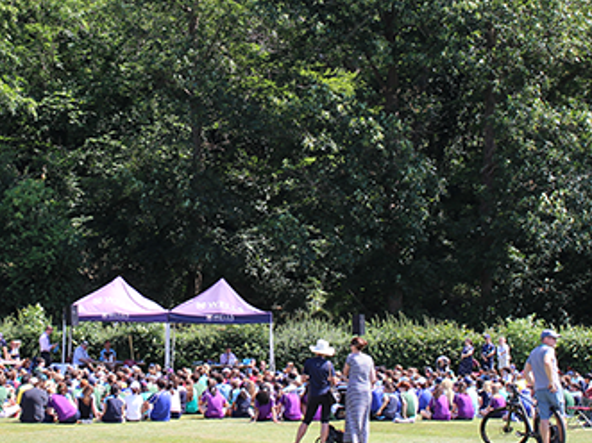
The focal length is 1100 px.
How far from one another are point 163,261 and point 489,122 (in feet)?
46.4

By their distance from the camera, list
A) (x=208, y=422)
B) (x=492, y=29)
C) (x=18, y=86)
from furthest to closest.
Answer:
(x=18, y=86)
(x=492, y=29)
(x=208, y=422)

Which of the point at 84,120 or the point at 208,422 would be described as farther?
the point at 84,120

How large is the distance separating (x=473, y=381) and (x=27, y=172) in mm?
29938

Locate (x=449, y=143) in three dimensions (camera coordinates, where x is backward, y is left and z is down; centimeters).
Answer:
(-4626, -634, -322)

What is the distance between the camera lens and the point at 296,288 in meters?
44.6

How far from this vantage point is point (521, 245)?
136ft

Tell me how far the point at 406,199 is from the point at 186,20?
11719mm

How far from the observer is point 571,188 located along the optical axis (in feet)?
130

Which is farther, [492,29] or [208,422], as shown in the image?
[492,29]

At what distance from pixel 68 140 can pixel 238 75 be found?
1068 centimetres

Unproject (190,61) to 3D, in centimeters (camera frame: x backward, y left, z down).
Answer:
(-4292, 412, -624)

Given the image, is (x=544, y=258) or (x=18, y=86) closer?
(x=544, y=258)

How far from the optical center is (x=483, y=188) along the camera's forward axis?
4098cm

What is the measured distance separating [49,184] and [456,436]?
112 feet

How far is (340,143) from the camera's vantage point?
41083mm

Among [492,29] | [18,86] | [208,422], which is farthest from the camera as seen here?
[18,86]

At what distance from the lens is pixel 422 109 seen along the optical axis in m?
43.6

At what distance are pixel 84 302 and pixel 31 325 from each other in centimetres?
685

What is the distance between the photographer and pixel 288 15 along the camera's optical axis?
4104 centimetres

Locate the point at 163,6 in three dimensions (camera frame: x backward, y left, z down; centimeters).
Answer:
(-4363, 525, -855)

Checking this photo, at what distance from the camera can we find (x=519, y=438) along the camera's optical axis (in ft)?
50.3

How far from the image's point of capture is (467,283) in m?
43.4
